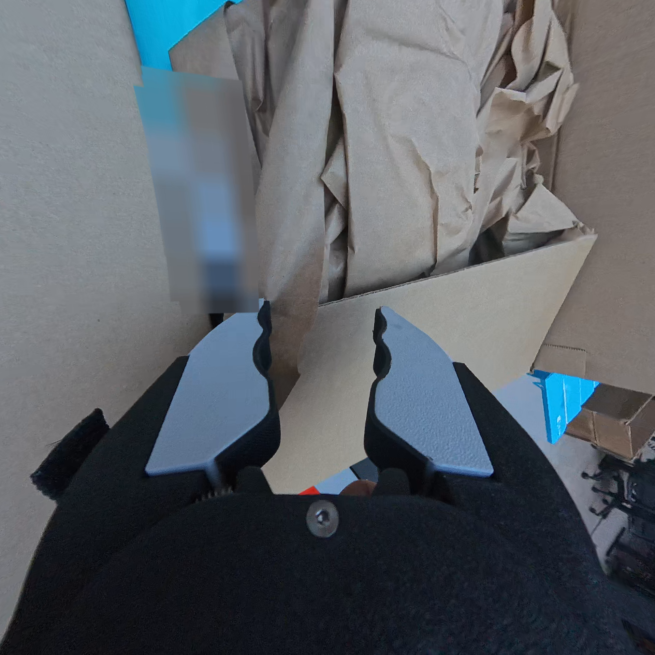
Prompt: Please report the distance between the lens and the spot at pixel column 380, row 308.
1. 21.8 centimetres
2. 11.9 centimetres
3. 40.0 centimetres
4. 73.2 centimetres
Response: 2

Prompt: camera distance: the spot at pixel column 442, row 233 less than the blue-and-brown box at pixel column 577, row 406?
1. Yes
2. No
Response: 1

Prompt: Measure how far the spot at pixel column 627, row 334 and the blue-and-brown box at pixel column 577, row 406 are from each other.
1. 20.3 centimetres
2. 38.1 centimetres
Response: 1

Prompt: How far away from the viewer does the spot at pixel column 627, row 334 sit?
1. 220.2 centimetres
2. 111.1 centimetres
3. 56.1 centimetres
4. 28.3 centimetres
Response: 4

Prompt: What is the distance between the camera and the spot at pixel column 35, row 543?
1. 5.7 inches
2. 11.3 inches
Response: 1

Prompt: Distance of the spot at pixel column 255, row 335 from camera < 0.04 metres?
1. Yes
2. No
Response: 2

